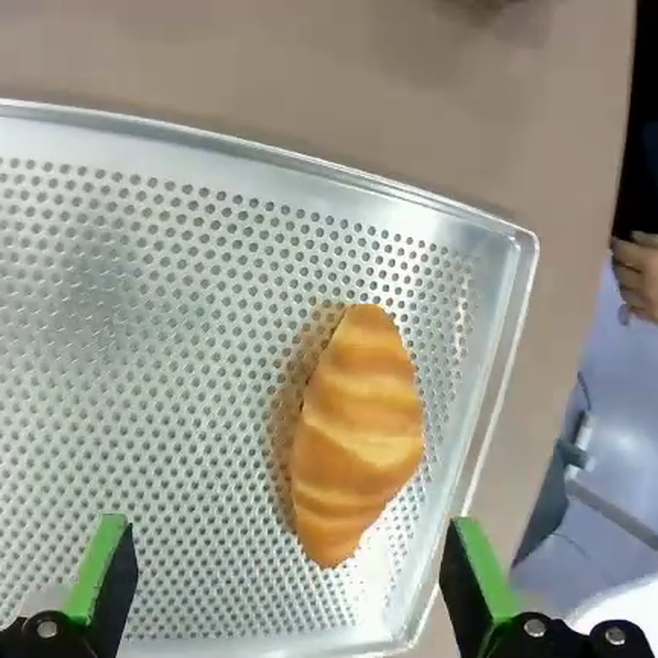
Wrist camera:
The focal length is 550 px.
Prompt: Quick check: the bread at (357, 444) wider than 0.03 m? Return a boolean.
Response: True

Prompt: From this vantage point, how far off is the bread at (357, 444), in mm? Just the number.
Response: 256

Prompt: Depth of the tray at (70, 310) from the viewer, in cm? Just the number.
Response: 23.9

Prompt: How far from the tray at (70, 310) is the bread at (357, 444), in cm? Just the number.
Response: 14.7

